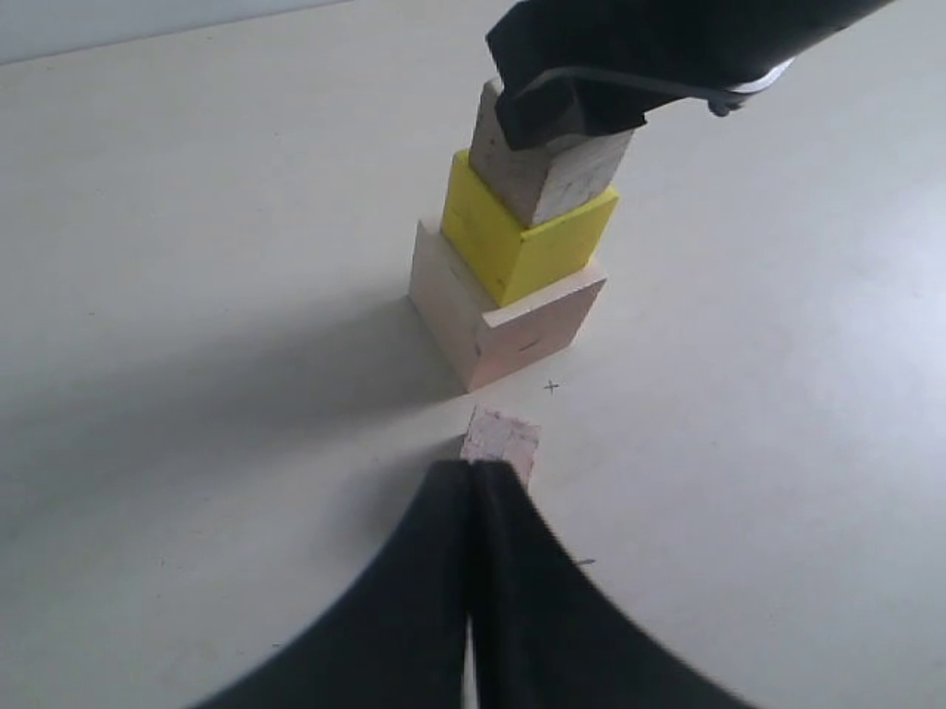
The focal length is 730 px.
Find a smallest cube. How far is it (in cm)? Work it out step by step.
Position in the image: (500, 440)
Opposite edges: (466, 432), (534, 456)
Span in pixels = √((534 - 466)² + (456 - 432)²) = 72 px
Real span ≈ 3.8 cm
Distance = focal length × real span / span in pixels = 730 × 3.8 / 72 = 38.5 cm
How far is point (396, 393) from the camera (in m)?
0.437
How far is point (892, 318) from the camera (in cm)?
52.3
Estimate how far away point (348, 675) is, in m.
0.062
